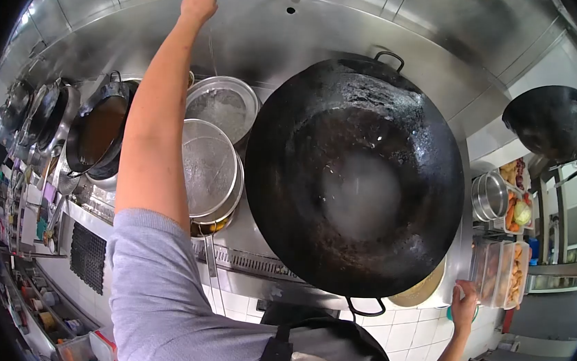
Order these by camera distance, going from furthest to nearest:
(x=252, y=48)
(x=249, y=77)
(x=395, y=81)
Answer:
(x=249, y=77), (x=252, y=48), (x=395, y=81)

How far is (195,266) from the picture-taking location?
0.20 meters

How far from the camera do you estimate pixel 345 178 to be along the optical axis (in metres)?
0.68

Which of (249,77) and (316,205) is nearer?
(316,205)

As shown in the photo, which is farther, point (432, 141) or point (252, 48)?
point (252, 48)

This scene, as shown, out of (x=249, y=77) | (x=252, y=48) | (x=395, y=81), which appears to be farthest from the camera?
(x=249, y=77)

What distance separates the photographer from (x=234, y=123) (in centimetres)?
69.4

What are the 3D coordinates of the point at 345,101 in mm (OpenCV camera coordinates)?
(187, -263, 648)

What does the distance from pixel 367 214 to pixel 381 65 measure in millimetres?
493

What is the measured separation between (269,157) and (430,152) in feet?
1.83

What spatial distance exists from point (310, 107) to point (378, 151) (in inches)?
11.46

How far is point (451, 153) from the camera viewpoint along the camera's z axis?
0.55m

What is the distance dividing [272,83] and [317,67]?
1.283ft

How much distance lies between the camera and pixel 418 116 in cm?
62.6

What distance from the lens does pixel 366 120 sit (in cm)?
67.4

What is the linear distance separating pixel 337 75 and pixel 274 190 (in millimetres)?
402

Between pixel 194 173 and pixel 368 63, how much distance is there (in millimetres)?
627

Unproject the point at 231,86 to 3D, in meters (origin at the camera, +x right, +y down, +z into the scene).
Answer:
(-0.212, -0.342, 0.700)

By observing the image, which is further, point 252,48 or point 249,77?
point 249,77

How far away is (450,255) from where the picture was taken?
72.8cm

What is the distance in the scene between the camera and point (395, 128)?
67.6 centimetres

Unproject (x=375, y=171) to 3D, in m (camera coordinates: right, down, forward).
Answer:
(0.303, -0.031, 0.697)

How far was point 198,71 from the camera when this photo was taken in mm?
843
